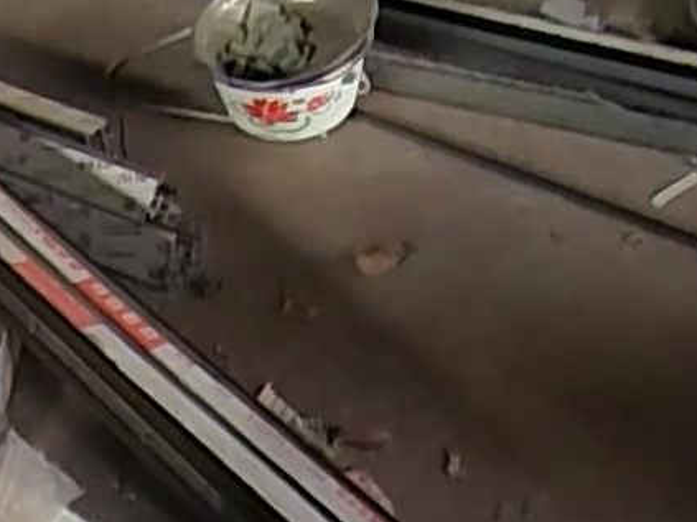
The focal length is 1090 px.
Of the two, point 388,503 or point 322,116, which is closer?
point 388,503

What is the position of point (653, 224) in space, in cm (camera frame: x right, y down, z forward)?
(35.8, -4.2, 131.2)

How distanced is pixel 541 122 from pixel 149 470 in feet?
2.493

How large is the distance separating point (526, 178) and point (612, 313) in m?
0.286

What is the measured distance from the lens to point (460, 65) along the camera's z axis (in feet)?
5.260

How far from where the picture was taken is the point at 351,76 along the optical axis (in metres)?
1.398

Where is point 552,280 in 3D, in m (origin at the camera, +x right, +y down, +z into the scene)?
(0.225, 0.023, 1.218)

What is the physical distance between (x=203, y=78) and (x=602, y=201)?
0.562 m

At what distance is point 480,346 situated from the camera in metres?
1.128

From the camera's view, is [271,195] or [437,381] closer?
[437,381]

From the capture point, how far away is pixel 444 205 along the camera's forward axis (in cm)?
132.4

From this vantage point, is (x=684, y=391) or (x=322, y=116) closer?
(x=684, y=391)

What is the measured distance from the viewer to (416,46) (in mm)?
1621

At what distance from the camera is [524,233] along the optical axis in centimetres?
129.1

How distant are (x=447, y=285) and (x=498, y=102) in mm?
399

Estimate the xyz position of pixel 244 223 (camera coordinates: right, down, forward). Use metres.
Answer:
(-0.128, -0.046, 1.337)

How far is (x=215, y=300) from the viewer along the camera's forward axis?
120.6 cm

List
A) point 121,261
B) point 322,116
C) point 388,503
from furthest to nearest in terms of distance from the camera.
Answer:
1. point 322,116
2. point 121,261
3. point 388,503

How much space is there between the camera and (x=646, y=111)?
4.803ft

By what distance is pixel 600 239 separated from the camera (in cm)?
128.4

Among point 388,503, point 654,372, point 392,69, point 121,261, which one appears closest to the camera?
point 388,503

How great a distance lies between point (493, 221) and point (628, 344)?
25.3cm

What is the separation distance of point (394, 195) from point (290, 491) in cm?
56.9
